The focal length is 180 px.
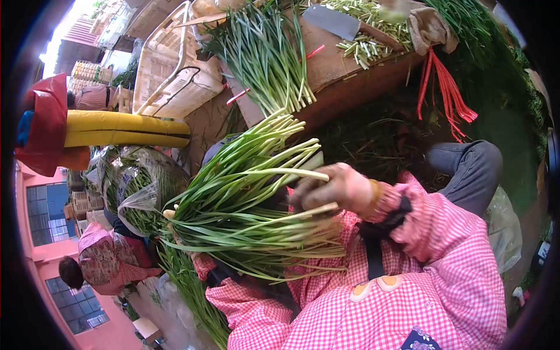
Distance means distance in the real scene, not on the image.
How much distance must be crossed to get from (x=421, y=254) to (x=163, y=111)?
1171 mm

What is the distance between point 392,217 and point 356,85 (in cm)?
38.3

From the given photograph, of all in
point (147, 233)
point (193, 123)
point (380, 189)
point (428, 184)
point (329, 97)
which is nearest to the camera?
point (380, 189)

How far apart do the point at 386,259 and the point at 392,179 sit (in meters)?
0.378

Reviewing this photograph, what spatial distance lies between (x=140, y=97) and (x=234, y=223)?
0.986 m

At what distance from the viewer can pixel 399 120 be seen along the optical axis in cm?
54.4

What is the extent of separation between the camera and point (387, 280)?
18.3 centimetres

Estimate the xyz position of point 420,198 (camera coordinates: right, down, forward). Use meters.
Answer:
(0.188, 0.033, 0.198)

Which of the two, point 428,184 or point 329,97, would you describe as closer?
point 329,97

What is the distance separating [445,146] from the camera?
1.105 ft

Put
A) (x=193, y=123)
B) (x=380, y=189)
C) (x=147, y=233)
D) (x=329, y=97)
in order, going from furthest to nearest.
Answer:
(x=193, y=123)
(x=147, y=233)
(x=329, y=97)
(x=380, y=189)

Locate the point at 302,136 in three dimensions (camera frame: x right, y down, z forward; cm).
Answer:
(6.4, -15.1, 67.9)

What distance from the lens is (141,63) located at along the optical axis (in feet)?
2.185

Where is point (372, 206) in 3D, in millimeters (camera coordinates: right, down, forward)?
(120, 43, 225)

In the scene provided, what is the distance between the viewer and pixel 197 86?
685 mm

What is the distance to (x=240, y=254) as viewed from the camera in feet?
0.973

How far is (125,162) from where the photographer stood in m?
0.522

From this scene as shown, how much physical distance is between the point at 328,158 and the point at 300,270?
420mm

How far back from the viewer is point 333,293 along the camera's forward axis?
8.56 inches

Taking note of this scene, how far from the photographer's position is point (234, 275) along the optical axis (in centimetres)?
29.8

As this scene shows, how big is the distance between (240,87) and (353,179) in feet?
1.363

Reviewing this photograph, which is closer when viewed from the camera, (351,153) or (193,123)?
(351,153)
